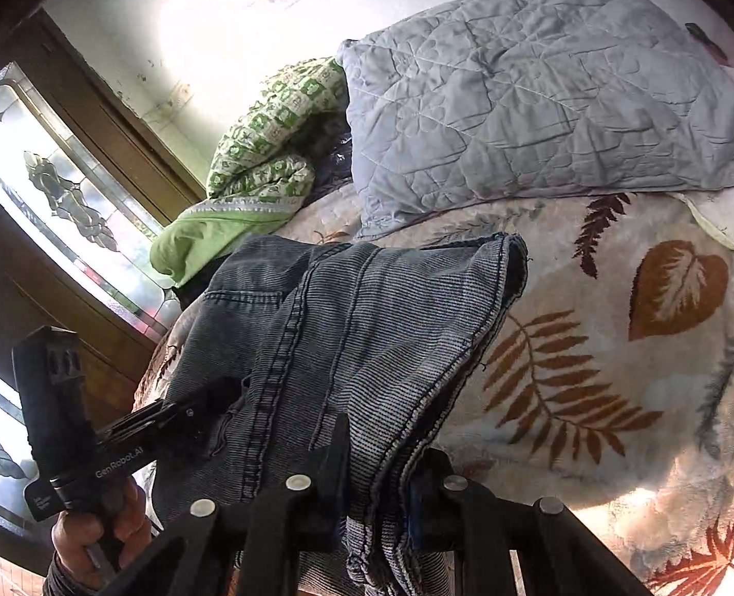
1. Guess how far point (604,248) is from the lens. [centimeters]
26.6cm.
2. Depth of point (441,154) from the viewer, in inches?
13.9in.
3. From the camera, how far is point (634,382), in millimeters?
178mm.
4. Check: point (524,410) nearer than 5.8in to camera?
No.
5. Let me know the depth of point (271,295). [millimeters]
211mm.
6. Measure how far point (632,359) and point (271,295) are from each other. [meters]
0.291m.
